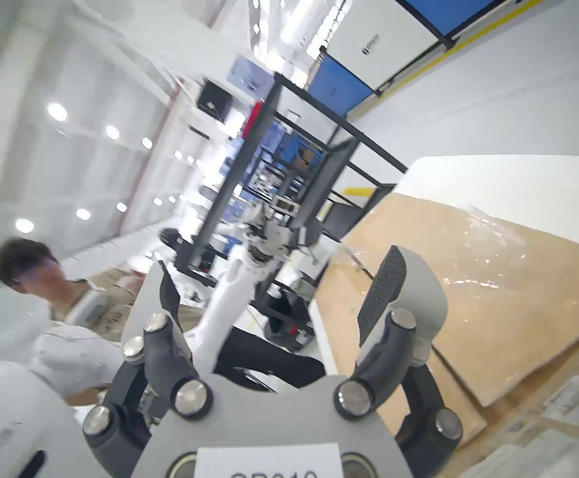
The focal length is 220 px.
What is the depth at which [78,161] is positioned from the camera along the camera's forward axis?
3567 mm

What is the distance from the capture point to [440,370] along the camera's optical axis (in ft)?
0.535

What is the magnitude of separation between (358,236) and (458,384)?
0.245 m

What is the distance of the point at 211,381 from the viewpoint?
0.222 ft

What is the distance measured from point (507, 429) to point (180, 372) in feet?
0.663

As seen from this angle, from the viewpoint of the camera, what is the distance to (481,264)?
0.579ft

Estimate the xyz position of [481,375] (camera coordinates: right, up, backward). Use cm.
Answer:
(13.0, -9.2, -13.4)

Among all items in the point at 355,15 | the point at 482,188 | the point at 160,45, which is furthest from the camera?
the point at 160,45

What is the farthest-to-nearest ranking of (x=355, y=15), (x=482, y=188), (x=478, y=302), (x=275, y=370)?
1. (x=355, y=15)
2. (x=275, y=370)
3. (x=482, y=188)
4. (x=478, y=302)

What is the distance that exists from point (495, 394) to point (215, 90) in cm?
367.0

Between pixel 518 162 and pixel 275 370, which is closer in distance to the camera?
pixel 518 162

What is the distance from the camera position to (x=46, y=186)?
10.454 feet

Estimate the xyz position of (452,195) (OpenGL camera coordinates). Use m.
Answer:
(0.360, 0.084, -0.453)

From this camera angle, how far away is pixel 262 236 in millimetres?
426

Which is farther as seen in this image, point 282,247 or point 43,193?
point 43,193

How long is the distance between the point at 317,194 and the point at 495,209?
0.555m

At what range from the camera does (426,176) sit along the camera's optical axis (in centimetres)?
56.0

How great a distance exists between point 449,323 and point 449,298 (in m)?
0.023

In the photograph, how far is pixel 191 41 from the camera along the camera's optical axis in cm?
282.9

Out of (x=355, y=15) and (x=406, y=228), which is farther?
(x=355, y=15)

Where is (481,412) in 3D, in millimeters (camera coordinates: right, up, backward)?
(131, -116, -131)

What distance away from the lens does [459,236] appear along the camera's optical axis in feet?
0.698

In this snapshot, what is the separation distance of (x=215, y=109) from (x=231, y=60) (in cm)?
66.8
